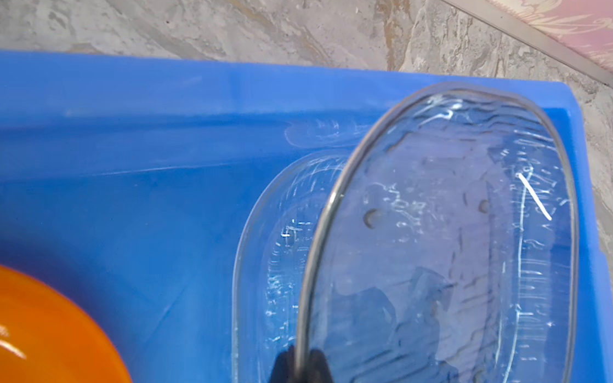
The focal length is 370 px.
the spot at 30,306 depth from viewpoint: 4.6 in
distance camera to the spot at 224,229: 6.8 in
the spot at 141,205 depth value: 6.1 in
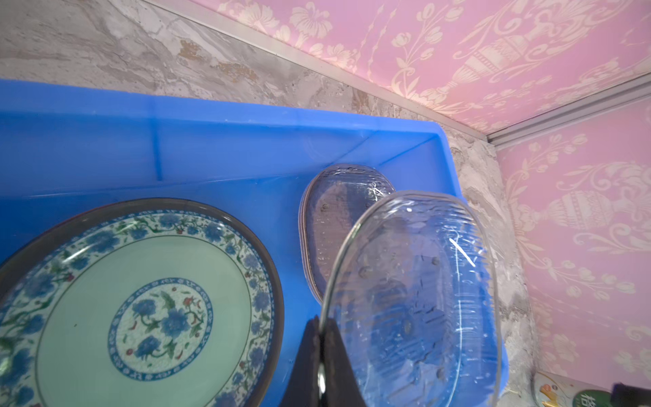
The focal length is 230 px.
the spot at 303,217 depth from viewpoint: 7.9 in
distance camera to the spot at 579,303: 19.7 in
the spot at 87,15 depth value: 6.9 in
